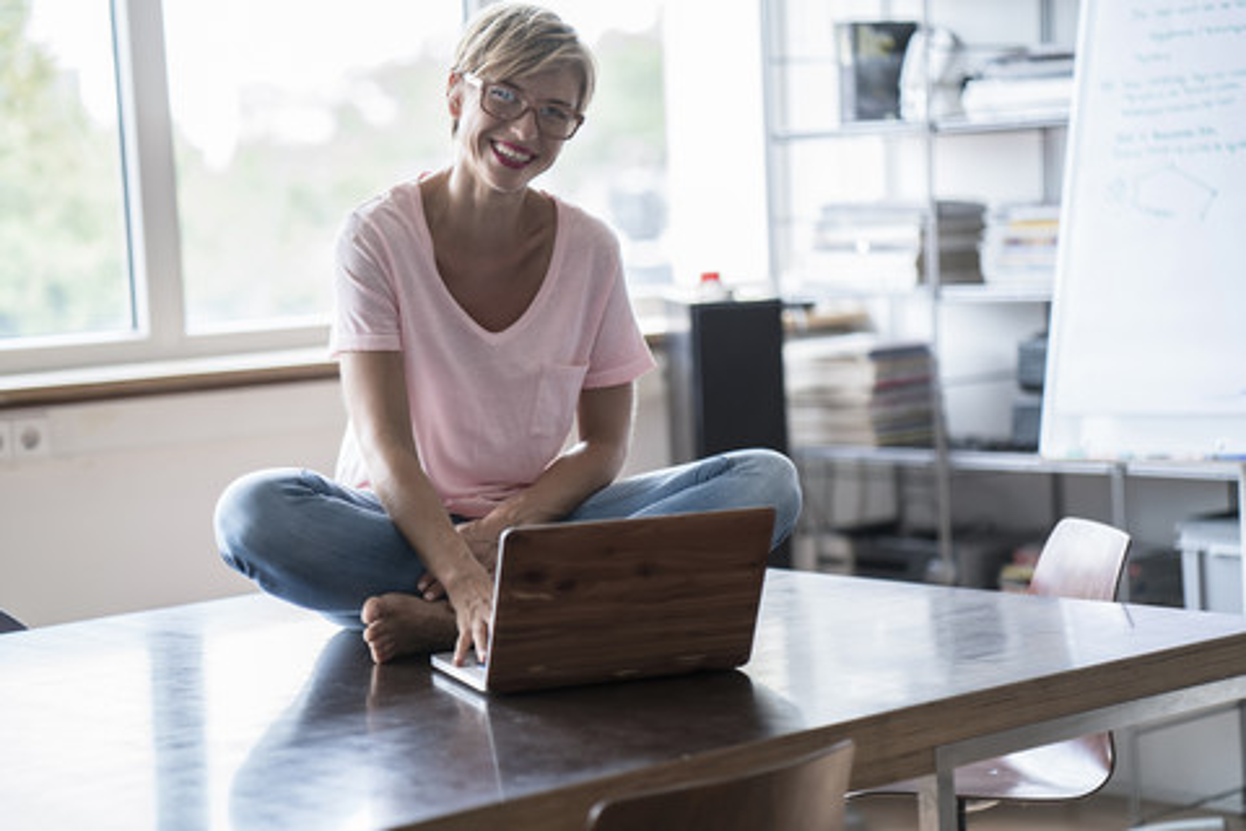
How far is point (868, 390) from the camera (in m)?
4.145
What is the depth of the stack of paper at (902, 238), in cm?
403.9
